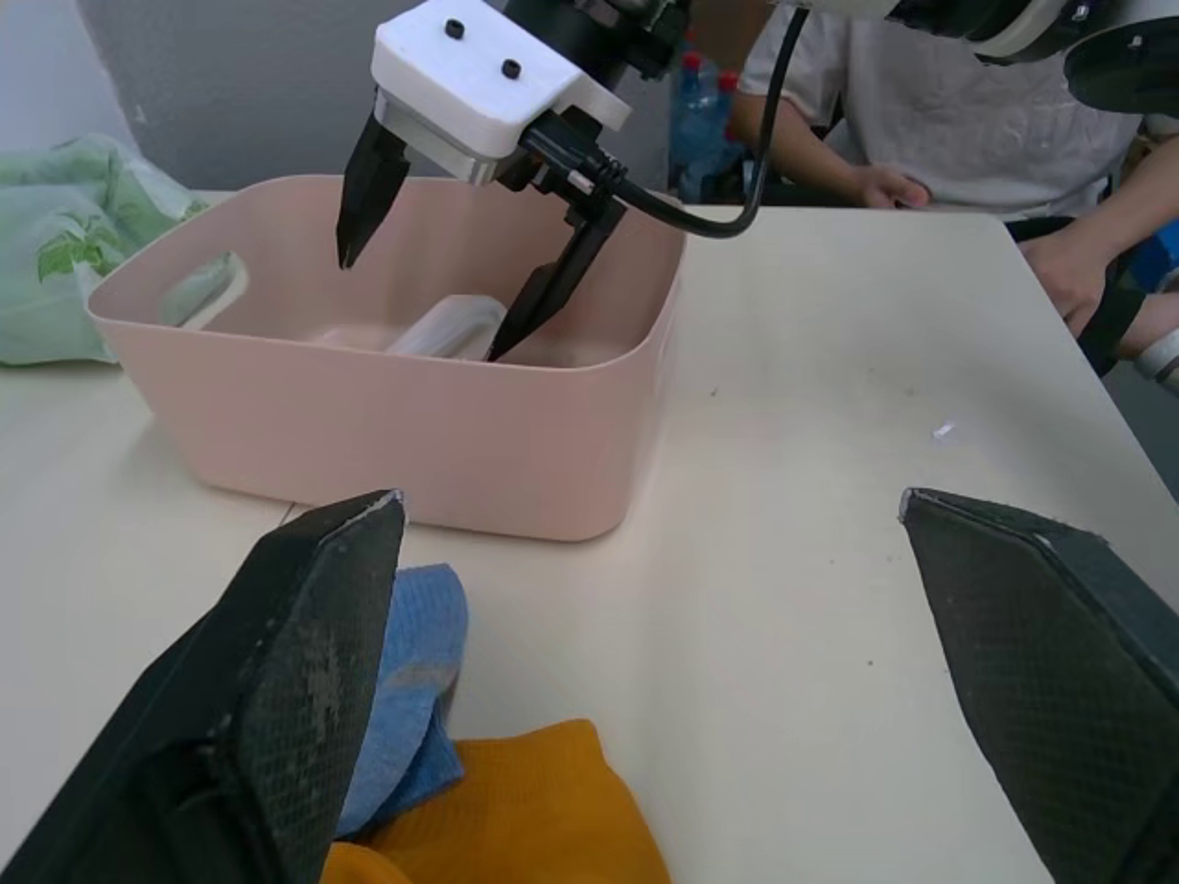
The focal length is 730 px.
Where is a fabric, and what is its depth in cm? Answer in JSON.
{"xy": [408, 763], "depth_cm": 21.2}
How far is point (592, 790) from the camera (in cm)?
22.4
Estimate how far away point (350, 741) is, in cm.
7.7
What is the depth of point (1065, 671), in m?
0.067
